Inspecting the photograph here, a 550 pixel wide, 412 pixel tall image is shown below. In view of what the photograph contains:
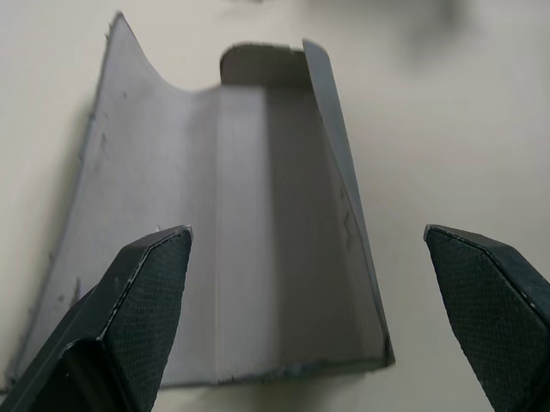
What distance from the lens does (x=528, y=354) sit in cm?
6.0

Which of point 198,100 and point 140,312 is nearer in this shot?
point 140,312

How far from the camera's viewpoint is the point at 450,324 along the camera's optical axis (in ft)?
0.290

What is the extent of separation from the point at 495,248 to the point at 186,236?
0.257 feet

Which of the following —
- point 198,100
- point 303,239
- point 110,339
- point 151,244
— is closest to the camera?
point 110,339

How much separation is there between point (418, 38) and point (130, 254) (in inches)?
8.72

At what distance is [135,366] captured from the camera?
0.063 meters

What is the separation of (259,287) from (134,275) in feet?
0.218

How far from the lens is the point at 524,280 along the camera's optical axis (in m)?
0.065

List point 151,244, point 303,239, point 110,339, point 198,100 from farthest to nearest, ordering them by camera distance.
1. point 198,100
2. point 303,239
3. point 151,244
4. point 110,339

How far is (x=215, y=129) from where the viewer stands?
17.0 cm

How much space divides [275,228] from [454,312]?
2.88 inches

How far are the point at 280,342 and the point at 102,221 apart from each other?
0.270 ft

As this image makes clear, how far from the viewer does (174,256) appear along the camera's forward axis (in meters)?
0.089

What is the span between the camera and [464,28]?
22.1 centimetres

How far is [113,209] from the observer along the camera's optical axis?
0.452ft

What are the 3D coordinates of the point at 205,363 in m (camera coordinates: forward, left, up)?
(0.115, 0.024, -0.054)

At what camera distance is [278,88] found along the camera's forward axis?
7.16 inches

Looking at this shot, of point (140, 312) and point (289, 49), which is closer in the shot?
point (140, 312)

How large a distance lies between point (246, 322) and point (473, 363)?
0.071m

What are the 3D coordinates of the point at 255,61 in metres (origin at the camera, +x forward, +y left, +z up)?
(0.176, 0.011, 0.076)

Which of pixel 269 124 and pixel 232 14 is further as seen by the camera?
pixel 232 14

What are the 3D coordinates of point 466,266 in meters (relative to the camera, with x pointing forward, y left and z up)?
(0.080, -0.045, -0.014)
